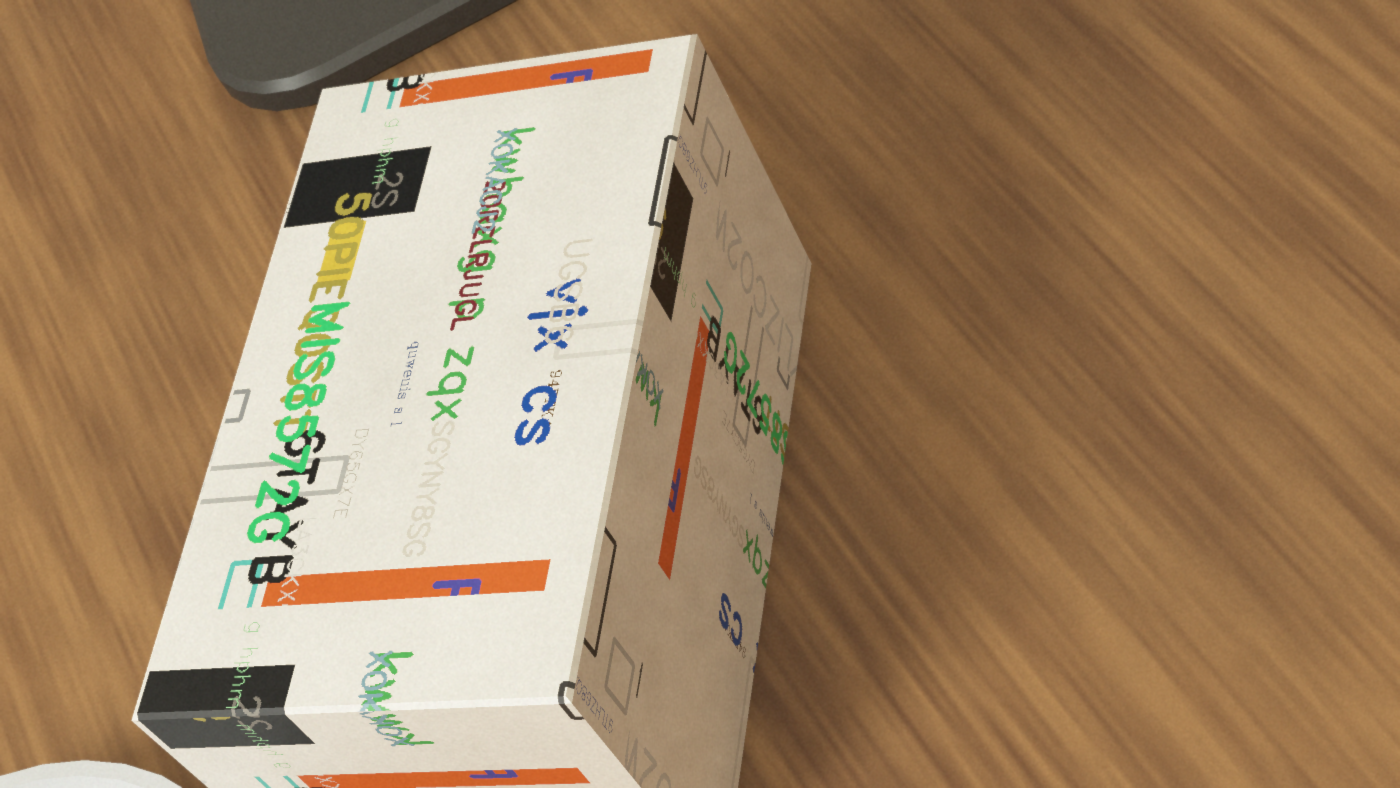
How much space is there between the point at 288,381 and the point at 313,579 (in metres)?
0.042

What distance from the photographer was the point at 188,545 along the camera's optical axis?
37.5cm

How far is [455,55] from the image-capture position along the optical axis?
1.730 ft

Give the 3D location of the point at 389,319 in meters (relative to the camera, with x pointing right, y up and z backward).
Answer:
(-0.052, 0.012, -0.388)

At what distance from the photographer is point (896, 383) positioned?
431 mm

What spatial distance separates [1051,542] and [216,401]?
187 mm

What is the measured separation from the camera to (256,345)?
0.396 m

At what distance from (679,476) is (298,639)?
0.067 m

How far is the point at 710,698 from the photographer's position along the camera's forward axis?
38.3 centimetres

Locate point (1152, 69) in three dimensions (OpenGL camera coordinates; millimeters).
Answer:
(88, 63, -453)

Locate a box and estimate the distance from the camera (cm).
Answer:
(497, 444), 36.4 cm

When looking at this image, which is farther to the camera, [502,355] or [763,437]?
[763,437]

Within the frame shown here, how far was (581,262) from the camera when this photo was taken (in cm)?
38.1

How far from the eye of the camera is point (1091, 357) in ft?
1.374

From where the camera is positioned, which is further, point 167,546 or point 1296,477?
point 167,546

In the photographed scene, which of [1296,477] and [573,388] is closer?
[573,388]

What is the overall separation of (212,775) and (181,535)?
4.22 inches

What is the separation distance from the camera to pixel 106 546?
476mm
